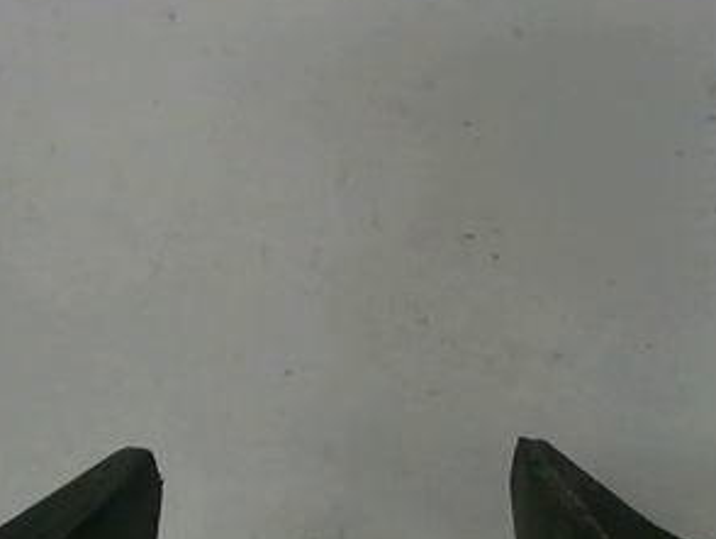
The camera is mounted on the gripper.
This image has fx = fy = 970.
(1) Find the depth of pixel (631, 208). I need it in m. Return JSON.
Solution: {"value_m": 0.18}
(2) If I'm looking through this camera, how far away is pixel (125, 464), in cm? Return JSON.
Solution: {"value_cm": 13}
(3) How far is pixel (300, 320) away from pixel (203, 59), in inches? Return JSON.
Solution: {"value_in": 3}
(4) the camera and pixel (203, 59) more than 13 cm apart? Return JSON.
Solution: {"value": true}
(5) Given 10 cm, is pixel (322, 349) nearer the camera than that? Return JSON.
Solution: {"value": false}
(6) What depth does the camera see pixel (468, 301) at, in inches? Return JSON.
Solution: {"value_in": 8}
